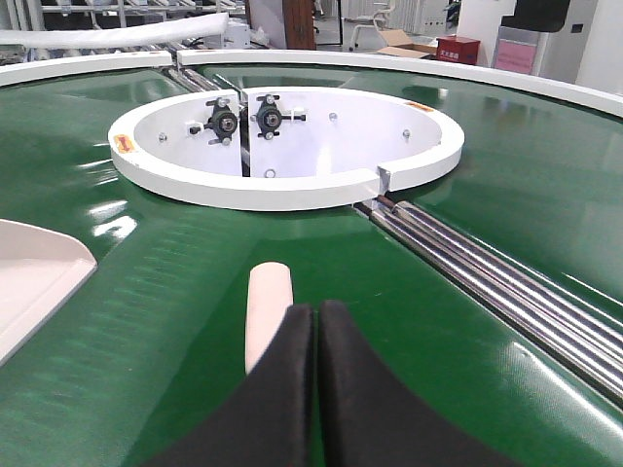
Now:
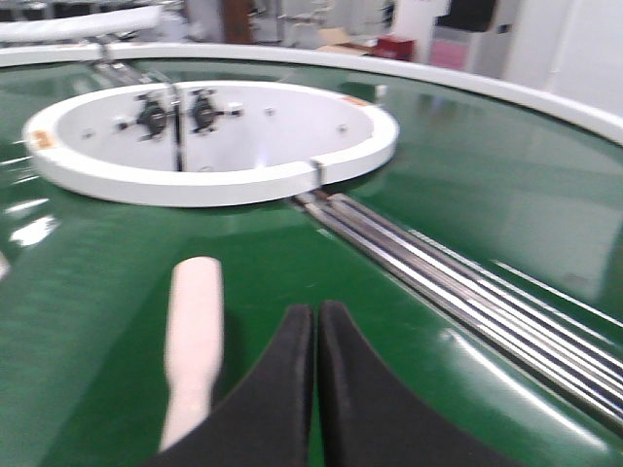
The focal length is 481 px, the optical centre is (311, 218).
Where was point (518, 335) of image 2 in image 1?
[594, 354]
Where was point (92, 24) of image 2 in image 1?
[164, 32]
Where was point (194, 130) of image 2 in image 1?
[259, 135]
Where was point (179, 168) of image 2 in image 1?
[246, 172]
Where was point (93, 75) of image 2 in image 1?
[165, 80]
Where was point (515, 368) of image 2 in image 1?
[591, 388]
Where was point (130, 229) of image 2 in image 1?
[205, 230]
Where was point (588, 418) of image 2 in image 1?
out of view
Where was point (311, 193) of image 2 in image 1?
[376, 200]
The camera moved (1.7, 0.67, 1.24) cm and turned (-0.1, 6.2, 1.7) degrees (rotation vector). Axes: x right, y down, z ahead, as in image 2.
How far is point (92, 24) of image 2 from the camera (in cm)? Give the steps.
In image 1: (164, 32)
Lens distortion: small
With the camera's turn undone = (164, 32) rotated by (0.1, -6.2, -1.7) degrees = (99, 29)
Disparity in x = 99 - 92 = 7 px, too small to triangulate
Depth ≈ 177.3 cm
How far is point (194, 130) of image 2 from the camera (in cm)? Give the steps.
In image 1: (259, 135)
Lens distortion: small
With the camera's turn undone = (259, 135) rotated by (0.1, -6.2, -1.7) degrees = (203, 135)
Disparity in x = 203 - 194 = 9 px, too small to triangulate
Depth ≈ 112.2 cm
